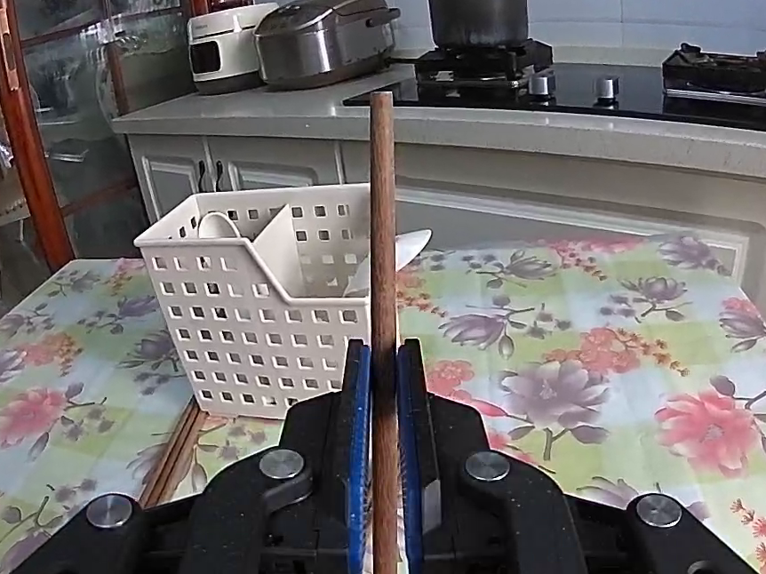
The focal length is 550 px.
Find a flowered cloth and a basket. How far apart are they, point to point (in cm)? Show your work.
Flowered cloth: at (617, 365), depth ≈ 37.9 cm
Basket: at (261, 321), depth ≈ 32.8 cm
Difference across the image ≈ 25.6 cm
Depth difference = 37.9 − 32.8 = 5.1 cm
Distance = √(difference across the image² + depth difference²) = √(25.6² + 5.1²) = 26.1 cm
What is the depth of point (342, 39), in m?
1.188
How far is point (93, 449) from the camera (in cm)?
34.9
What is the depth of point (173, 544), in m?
0.065
